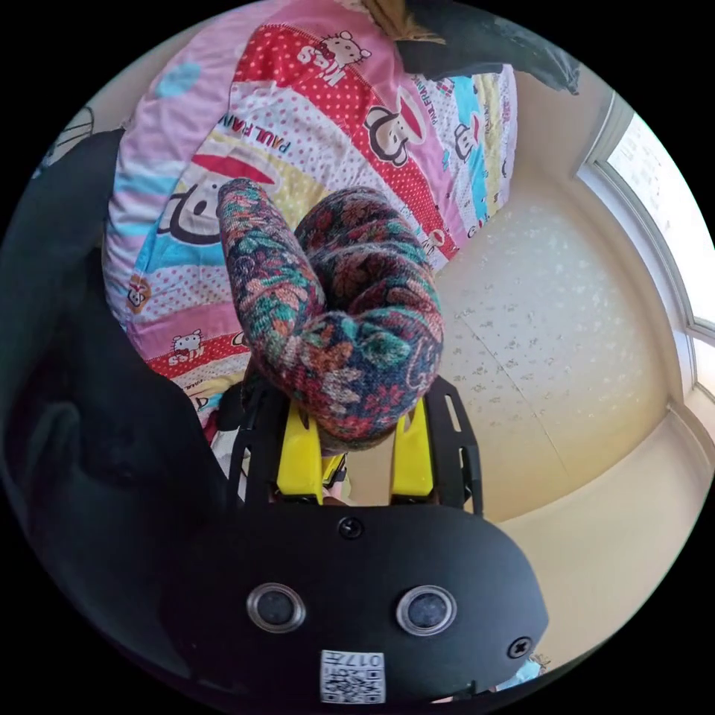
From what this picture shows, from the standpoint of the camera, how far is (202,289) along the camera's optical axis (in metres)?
0.34

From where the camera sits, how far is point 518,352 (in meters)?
1.20

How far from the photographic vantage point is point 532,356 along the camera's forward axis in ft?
3.81

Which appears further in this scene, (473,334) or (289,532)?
(473,334)

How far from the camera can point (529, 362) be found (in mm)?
1177

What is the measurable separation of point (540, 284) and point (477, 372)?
754 mm

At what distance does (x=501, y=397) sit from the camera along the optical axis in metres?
1.33

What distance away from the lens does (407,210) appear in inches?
22.22

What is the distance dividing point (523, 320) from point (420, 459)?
1537mm

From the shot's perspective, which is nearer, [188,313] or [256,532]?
[256,532]

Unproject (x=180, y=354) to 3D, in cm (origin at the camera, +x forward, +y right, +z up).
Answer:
(40.3, -44.4, 2.6)

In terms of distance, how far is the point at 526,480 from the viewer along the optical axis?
1324mm

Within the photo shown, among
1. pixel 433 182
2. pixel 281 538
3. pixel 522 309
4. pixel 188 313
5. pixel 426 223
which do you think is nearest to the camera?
pixel 281 538

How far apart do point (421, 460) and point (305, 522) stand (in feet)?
0.14

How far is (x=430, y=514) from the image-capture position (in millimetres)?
48

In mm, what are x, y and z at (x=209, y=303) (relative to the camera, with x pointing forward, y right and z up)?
(388, -341, 139)

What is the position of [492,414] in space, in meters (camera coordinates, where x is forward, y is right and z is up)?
(1.391, 0.989, -0.368)

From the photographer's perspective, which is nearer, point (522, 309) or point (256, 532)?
point (256, 532)

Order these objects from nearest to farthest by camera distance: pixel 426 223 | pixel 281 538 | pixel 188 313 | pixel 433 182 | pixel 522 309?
pixel 281 538
pixel 188 313
pixel 433 182
pixel 426 223
pixel 522 309

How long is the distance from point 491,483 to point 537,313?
4.780ft

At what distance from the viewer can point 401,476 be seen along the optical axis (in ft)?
0.21

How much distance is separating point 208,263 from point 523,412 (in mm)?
1849

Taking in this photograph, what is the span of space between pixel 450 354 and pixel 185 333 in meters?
1.50
